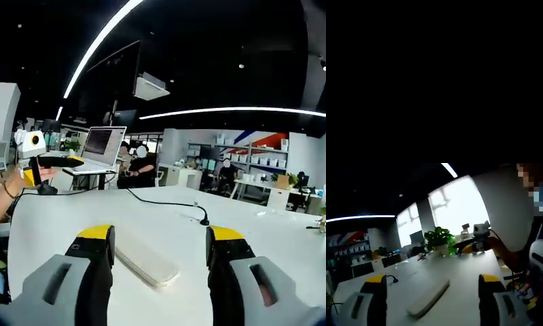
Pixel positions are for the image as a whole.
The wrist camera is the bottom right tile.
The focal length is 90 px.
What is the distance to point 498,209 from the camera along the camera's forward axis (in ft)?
5.394

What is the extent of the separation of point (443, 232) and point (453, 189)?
209.9cm

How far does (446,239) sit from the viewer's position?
1007 millimetres

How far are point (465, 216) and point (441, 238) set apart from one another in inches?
66.60

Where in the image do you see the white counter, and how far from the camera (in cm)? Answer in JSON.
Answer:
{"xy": [463, 276], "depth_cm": 39.8}

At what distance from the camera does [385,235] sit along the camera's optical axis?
476.3cm

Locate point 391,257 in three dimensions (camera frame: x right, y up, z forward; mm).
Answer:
(-1615, -504, 2883)

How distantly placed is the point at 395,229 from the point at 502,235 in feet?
15.667

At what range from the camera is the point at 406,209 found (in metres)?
3.564

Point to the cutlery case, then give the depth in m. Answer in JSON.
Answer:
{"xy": [428, 297], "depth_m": 0.259}

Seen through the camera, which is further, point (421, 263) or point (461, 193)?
point (461, 193)

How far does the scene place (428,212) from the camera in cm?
290.3

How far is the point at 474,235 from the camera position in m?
0.374

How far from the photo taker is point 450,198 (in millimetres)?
2396

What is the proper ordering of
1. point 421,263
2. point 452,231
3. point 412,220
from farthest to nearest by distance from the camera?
point 412,220 → point 452,231 → point 421,263

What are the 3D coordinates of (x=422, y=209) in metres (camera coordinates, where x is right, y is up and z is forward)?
(-0.483, 1.358, 3.028)

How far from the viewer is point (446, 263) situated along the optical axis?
0.688 meters

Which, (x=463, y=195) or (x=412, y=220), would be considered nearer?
(x=463, y=195)

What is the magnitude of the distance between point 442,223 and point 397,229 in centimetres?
266.9
